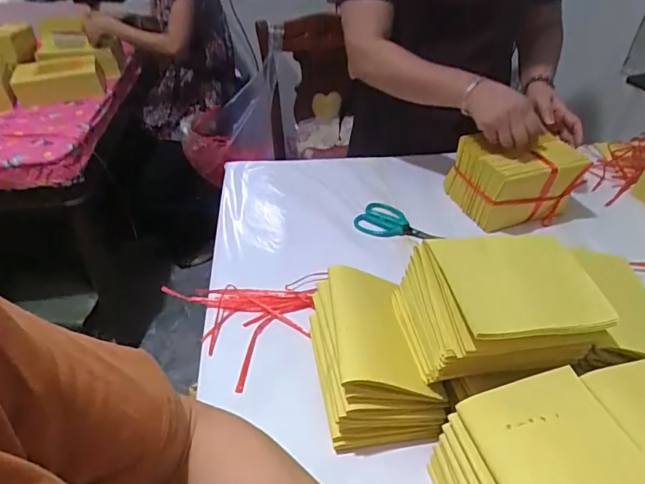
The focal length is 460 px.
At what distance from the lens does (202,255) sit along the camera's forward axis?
2.04 meters

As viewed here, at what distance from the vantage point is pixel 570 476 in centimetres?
35.6

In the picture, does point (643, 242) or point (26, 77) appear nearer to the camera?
point (643, 242)

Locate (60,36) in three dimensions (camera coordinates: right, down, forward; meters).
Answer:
(-0.922, -0.722, 1.610)

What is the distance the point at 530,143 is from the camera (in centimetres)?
74.0

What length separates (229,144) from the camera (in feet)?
5.07

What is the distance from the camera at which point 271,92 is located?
163.7cm

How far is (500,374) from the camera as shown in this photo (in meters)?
0.46

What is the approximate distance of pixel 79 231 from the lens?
1.63 metres

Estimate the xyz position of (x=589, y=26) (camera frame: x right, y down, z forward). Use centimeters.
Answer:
(63.3, -51.2, 108.8)

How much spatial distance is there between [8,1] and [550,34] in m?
1.95

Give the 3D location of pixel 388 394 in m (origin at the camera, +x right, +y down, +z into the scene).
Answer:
(0.065, 0.150, 0.451)

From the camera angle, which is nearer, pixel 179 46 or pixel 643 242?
pixel 643 242

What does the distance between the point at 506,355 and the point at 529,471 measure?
97 mm

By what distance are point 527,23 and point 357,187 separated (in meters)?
0.53

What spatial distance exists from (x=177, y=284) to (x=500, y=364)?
1578 mm

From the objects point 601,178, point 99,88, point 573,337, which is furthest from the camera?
point 99,88

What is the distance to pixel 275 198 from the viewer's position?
0.91 metres

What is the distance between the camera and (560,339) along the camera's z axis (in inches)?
16.78

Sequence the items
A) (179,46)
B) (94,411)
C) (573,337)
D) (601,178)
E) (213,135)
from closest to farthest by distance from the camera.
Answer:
(94,411)
(573,337)
(601,178)
(213,135)
(179,46)

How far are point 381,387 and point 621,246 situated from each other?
53.4 centimetres

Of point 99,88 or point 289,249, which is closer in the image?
point 289,249

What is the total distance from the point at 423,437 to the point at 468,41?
2.684ft
